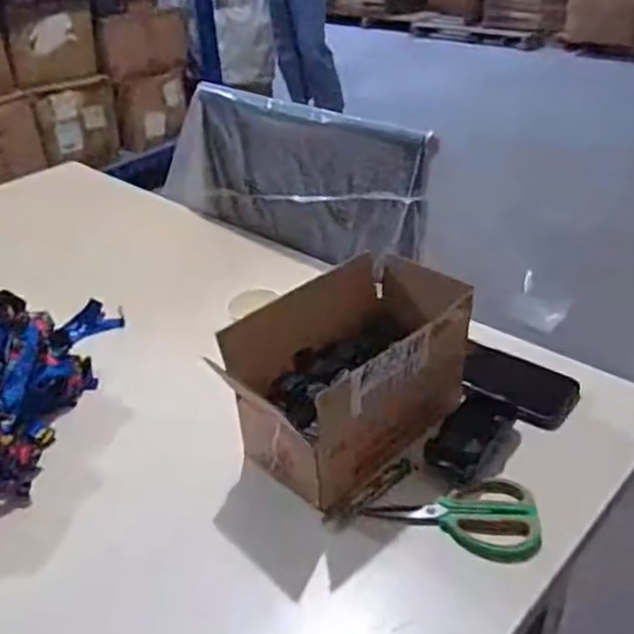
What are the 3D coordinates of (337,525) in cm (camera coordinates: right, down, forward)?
(1.8, 18.1, 60.1)

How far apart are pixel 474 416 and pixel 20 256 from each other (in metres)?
0.78

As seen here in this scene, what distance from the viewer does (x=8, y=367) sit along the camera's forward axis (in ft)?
2.34

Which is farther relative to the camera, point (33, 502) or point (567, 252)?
point (567, 252)

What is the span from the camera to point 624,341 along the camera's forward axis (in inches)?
77.79

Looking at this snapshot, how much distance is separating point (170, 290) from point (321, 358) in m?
0.42

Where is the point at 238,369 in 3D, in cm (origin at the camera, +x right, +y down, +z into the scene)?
(-7.3, 4.9, 63.9)

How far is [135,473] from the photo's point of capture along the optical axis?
662mm

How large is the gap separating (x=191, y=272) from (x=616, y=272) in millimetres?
1422

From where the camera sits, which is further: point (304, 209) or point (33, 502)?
point (304, 209)

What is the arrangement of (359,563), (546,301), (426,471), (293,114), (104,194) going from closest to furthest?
(359,563)
(426,471)
(293,114)
(104,194)
(546,301)

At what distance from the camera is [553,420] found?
27.34 inches

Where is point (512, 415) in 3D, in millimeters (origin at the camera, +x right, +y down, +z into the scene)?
(193, 97, 683)

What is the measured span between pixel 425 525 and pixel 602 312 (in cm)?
164.8

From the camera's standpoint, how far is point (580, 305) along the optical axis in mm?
2114

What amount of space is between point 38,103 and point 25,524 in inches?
94.89

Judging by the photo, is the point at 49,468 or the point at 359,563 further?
the point at 49,468

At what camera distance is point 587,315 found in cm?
208.7

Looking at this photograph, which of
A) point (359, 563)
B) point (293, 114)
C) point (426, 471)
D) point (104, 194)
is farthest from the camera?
point (104, 194)

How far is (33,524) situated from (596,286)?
6.028 feet

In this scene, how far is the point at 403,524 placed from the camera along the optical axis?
599 mm

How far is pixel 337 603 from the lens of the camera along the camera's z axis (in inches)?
21.32

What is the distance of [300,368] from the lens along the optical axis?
0.69m
